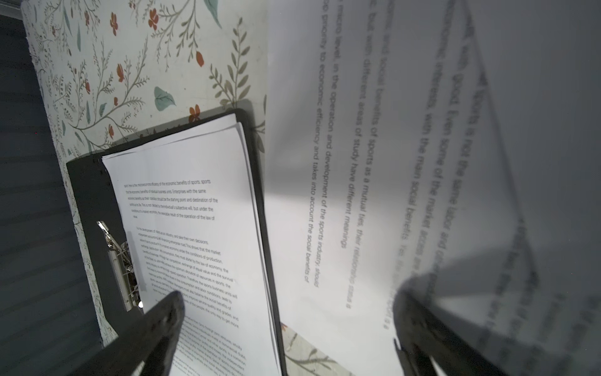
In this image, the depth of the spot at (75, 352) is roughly 52 centimetres.
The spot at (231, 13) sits 12 centimetres from the camera.
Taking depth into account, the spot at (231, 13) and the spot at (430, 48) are 10 centimetres apart.
